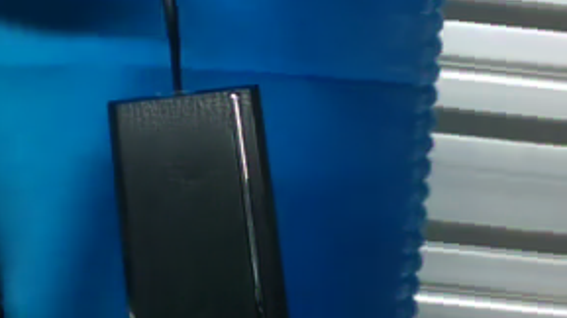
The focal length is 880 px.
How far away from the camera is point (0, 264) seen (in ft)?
0.977

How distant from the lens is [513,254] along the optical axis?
32.2cm

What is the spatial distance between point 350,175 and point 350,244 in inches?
0.93

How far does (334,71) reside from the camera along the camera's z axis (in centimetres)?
30.2

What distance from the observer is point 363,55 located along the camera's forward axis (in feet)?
0.986

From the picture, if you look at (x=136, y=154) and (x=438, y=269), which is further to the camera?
(x=438, y=269)

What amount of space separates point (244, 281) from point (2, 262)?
17.2cm

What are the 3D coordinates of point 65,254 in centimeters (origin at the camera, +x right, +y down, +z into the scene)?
(-7.4, 3.2, 30.1)

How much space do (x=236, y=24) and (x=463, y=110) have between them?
0.281 ft

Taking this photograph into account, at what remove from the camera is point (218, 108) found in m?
0.158

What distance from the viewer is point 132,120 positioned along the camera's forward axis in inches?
6.28

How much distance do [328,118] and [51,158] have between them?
0.313 feet

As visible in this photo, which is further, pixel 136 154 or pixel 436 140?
pixel 436 140

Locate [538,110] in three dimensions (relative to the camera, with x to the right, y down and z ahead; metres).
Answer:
(0.090, -0.017, 0.318)

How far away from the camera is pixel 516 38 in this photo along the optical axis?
1.033ft

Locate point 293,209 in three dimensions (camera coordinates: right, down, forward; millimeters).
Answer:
(3, 17, 306)

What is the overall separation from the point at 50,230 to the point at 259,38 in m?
0.097

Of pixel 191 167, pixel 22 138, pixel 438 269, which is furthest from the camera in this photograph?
pixel 438 269

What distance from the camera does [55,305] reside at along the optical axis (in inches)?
11.91

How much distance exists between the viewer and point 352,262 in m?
0.310

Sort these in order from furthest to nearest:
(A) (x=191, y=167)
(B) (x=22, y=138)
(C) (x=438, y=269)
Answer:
(C) (x=438, y=269)
(B) (x=22, y=138)
(A) (x=191, y=167)

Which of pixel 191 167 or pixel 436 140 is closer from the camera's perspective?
pixel 191 167
